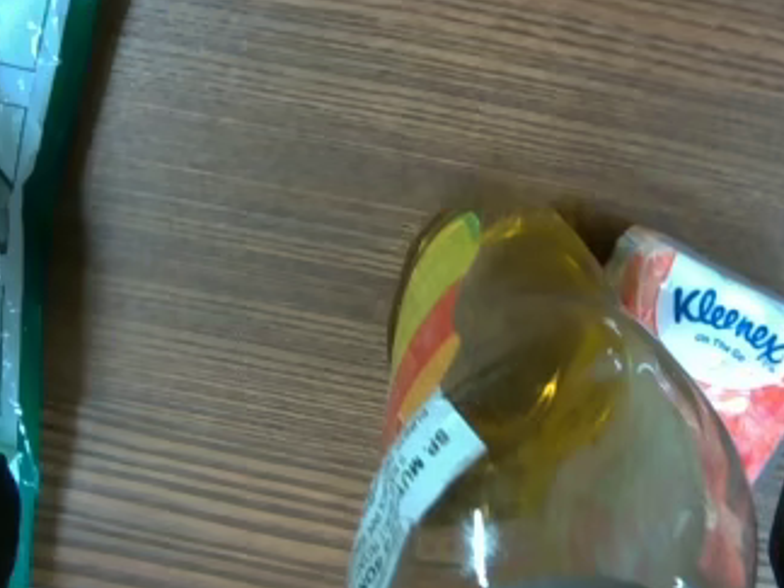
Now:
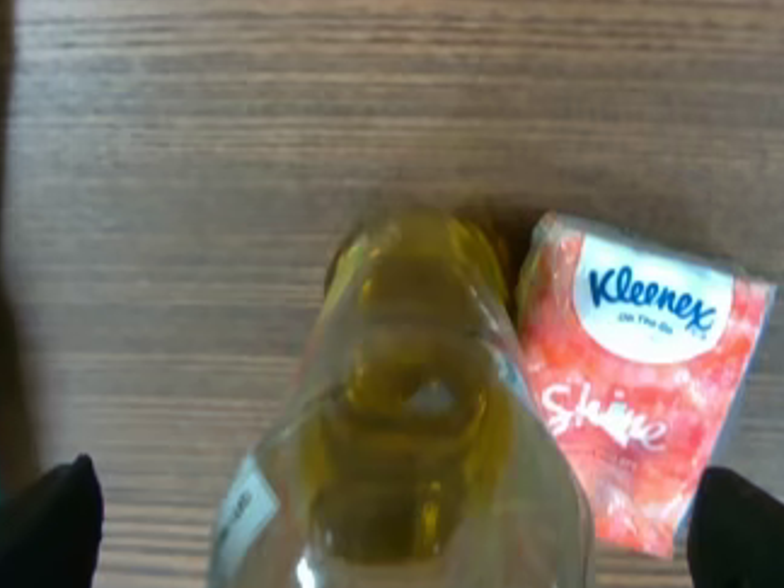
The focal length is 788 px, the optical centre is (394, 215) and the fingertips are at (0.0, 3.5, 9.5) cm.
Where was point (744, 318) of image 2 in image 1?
out of view
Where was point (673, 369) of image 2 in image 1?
[736, 395]
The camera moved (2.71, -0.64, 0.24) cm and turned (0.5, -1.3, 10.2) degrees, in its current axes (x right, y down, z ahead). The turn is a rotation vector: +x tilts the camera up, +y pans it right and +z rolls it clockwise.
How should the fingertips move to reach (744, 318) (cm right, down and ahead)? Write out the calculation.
Same point in image 1: out of view, so can't triangulate
Depth: about 17.9 cm
Right of the camera = (x - centre x) * depth / focal length = (744 - 394) * 17.9 / 788 = 8.0 cm
Down from the camera = (y - centre y) * depth / focal length = (318 - 215) * 17.9 / 788 = 2.3 cm
From the fingertips = (right, down, depth) - fingertips = (8.0, 2.3, 17.9) - (0.0, 3.5, 9.5) = (8.0, -1.2, 8.4) cm
Between the fingers? no
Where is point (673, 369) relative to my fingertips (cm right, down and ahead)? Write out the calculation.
Same point in image 1: (736, 395)
Lens distortion: small
With the camera's turn undone = (736, 395) rotated by (-0.5, 1.3, -10.2) degrees = (786, 338)
Disparity in x = 786 - 673 = 113 px
Pixels from centre = 786 - 394 = 392 px
Depth = (focal length * move right - pixels from centre * move ahead) / disparity = (788 * 2.71 - 392 * 0.24) / 113 = (2135.48 - 94.08) / 113 = 2041.4 / 113 = 18.1 cm
Right of the camera = (x - centre x) * depth / focal length = (673 - 394) * 18.1 / 788 = 6.4 cm
Down from the camera = (y - centre y) * depth / focal length = (369 - 215) * 18.1 / 788 = 3.5 cm
From the fingertips = (right, down, depth) - fingertips = (6.4, 3.5, 18.1) - (0.0, 3.5, 9.5) = (6.4, 0.0, 8.6) cm
Between the fingers? no
